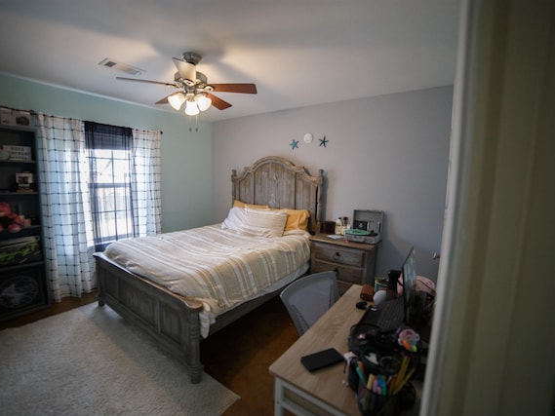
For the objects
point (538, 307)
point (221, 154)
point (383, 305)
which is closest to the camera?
point (538, 307)

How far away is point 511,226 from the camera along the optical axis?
33 cm

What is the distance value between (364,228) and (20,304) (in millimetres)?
3884

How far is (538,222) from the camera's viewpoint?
318mm

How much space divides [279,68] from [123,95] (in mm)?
2094

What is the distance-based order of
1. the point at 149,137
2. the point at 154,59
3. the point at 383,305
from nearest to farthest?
the point at 383,305 < the point at 154,59 < the point at 149,137

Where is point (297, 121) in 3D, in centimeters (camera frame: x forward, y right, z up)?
(343, 27, 122)

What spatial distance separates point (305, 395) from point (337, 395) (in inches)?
4.5

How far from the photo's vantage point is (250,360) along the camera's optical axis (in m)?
2.00

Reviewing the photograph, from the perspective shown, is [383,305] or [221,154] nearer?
[383,305]

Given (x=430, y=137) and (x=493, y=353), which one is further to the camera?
(x=430, y=137)

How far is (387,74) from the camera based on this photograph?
233 centimetres

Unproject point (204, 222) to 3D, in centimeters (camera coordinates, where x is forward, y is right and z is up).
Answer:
(443, -137, -27)

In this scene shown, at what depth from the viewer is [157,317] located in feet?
6.36

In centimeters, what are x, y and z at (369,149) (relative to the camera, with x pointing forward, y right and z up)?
(300, 110, 71)

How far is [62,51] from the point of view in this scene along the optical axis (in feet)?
6.17

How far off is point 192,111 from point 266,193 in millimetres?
1861

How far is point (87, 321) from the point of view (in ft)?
7.69

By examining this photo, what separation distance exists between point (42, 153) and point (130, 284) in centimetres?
182

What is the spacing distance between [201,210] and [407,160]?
3.29 m

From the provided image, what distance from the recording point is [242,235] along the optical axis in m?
3.17

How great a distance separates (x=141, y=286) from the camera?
6.55 feet

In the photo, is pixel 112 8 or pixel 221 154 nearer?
pixel 112 8
